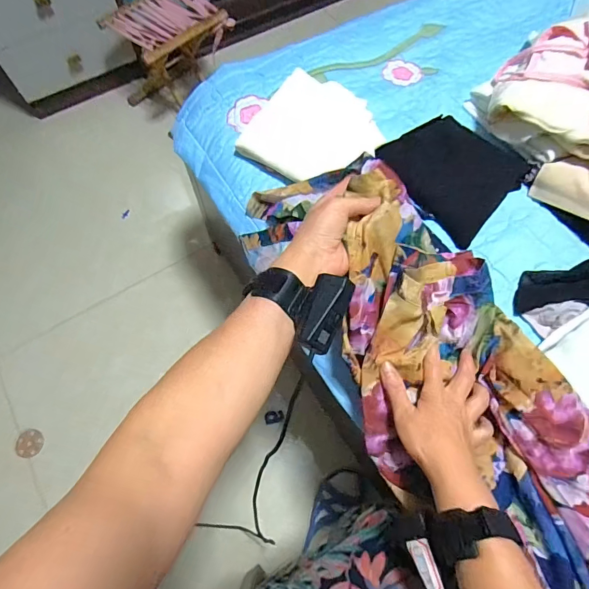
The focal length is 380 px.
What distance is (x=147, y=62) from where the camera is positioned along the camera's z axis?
3.534ft

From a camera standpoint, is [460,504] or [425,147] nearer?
[460,504]

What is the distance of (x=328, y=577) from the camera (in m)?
0.416

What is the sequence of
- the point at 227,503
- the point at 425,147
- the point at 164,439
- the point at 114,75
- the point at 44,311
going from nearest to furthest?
the point at 164,439 → the point at 425,147 → the point at 227,503 → the point at 44,311 → the point at 114,75

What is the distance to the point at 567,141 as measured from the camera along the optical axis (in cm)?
54.9

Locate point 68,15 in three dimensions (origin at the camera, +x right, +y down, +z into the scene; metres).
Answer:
(-0.695, -0.854, 1.162)

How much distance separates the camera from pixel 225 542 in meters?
0.848

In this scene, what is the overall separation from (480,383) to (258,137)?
46.3cm

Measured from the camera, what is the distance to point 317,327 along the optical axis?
33.3cm

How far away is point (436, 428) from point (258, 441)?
63.2cm

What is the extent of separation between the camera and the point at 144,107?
1.344 m

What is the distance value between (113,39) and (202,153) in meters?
1.026

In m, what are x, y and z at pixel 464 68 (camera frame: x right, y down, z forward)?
(0.311, -0.414, 0.717)

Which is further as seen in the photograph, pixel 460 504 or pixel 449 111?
pixel 449 111

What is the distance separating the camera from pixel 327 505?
2.816 ft

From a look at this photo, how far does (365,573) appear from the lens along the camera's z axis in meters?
0.405

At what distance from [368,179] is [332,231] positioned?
0.267ft

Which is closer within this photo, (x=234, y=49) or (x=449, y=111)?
(x=449, y=111)

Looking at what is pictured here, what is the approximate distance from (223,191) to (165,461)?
1.503ft

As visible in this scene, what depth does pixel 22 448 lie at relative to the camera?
912 millimetres

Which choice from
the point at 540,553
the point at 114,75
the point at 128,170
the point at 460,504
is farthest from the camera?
the point at 114,75

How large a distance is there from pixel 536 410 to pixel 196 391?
36.0 cm

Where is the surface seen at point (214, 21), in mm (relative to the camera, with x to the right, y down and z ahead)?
(-240, -814, 1143)
